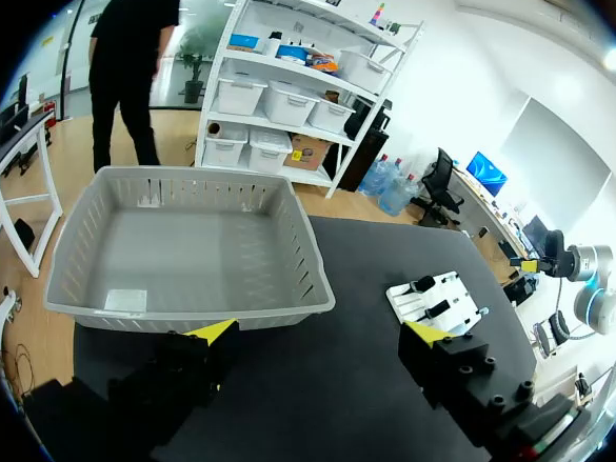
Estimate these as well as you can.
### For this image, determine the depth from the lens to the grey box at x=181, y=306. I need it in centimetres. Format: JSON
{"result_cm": 24}

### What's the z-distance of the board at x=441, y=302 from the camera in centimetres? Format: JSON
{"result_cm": 36}

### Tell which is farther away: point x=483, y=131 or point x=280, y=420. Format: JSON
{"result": "point x=483, y=131"}

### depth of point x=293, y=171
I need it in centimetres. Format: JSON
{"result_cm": 183}

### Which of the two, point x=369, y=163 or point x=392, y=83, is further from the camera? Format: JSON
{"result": "point x=369, y=163"}

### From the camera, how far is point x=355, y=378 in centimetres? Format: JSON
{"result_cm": 25}

